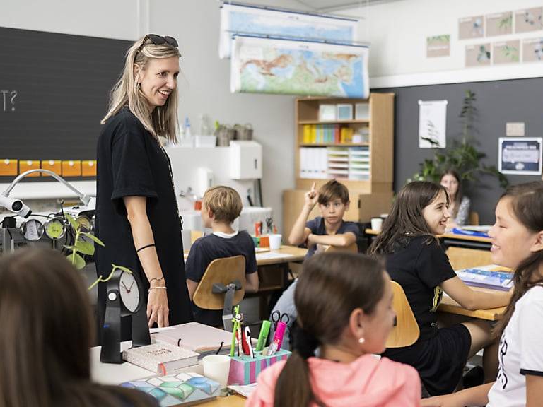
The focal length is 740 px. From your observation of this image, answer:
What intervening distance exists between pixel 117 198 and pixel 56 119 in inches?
167

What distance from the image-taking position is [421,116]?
7.43 m

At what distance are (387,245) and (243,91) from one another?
379cm

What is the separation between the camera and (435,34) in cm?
728

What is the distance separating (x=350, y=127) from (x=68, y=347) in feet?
22.9

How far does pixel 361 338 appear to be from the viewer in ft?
4.43

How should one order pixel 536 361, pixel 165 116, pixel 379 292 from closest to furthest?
pixel 379 292 → pixel 536 361 → pixel 165 116

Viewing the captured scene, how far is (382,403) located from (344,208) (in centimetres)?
359

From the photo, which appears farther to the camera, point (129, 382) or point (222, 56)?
point (222, 56)

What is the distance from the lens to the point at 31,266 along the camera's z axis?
102 cm

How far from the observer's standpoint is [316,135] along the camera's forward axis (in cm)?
794

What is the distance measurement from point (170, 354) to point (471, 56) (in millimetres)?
5753

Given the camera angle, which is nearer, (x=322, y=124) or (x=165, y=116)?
(x=165, y=116)

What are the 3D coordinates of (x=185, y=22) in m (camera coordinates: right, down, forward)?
(-0.82, -1.73, 7.14)

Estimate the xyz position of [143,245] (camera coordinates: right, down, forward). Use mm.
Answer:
(-397, 131, 2334)

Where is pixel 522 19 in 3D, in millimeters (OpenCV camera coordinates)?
(2251, -1650, 6574)

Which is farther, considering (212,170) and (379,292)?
(212,170)

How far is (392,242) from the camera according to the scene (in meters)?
3.12

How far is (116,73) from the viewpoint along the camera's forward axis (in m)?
6.64

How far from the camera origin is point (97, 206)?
8.07 ft

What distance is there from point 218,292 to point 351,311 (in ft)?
8.55

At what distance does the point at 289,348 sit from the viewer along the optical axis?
11.0 feet

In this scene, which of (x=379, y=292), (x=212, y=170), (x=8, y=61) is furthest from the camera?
(x=212, y=170)
